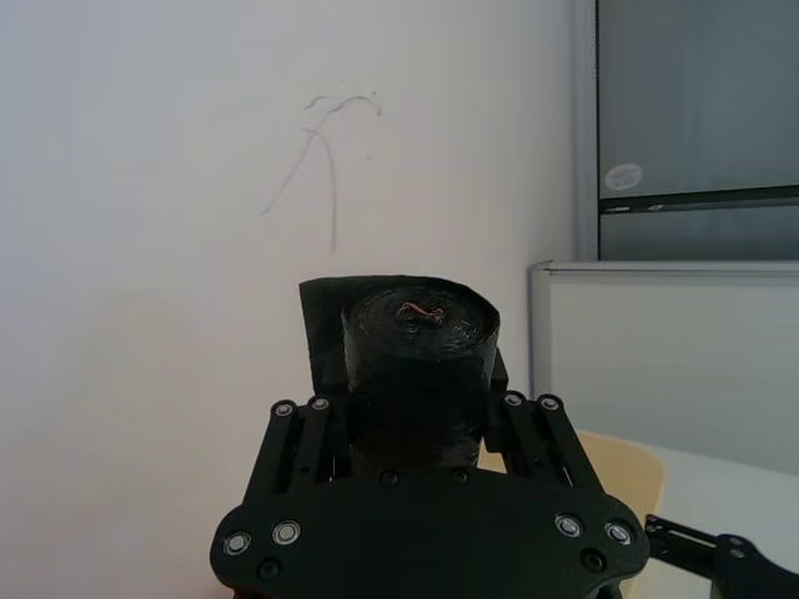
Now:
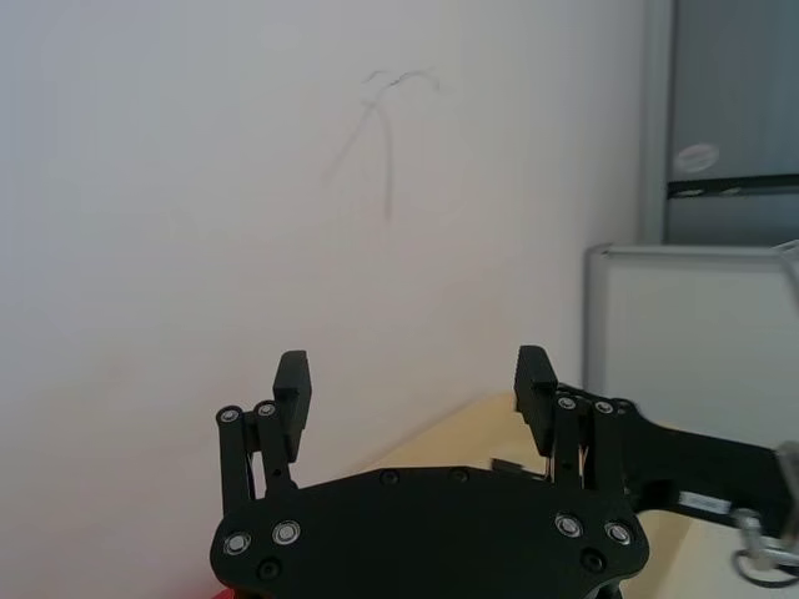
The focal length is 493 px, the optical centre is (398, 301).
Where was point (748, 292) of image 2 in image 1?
[678, 304]
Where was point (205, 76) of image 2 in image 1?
[133, 104]
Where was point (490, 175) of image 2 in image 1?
[434, 198]
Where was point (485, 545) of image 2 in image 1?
on the gripper
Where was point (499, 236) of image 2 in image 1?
[446, 259]
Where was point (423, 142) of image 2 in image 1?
[368, 168]
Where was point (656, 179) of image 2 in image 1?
[587, 196]
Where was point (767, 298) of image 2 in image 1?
[695, 310]
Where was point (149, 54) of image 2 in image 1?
[67, 80]
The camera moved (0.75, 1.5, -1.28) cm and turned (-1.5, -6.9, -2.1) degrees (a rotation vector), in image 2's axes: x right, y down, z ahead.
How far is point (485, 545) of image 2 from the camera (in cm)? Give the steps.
In image 1: it moves with the camera, so can't triangulate
Estimated depth ≈ 10.3 cm
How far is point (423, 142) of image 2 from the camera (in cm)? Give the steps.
In image 1: (368, 168)
Lens distortion: small
Corrected for the turn = (368, 168) rotated by (1.5, 6.9, 2.1) degrees = (433, 154)
Parallax in y = 154 - 142 = 12 px
Pixels from centre = 154 - 301 = -147 px
Depth = (focal length * move down - pixels from centre * move ahead) / parallax = (493 * 1.5 - (-147) * (-1.28)) / 12 = (739.5 - 188.16) / 12 = 551.34 / 12 = 45.9 cm
